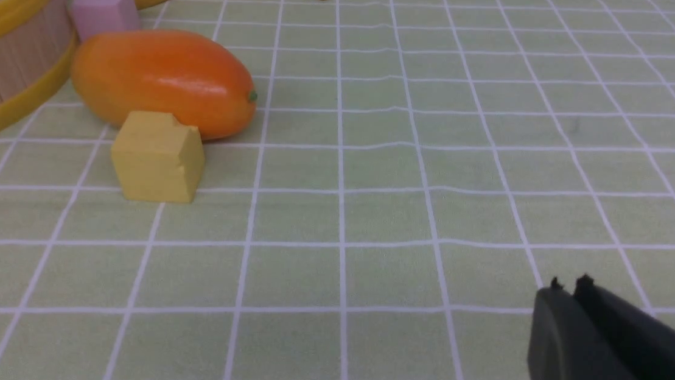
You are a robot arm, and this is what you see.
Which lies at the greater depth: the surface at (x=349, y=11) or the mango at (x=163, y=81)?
The surface at (x=349, y=11)

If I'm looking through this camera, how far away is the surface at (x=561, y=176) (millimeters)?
329 millimeters

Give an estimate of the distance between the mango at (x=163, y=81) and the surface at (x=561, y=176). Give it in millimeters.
237 millimeters

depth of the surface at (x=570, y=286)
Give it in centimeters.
27.2 centimeters

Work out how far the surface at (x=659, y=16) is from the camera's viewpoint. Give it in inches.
18.9 inches

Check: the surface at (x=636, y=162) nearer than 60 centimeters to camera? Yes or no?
Yes

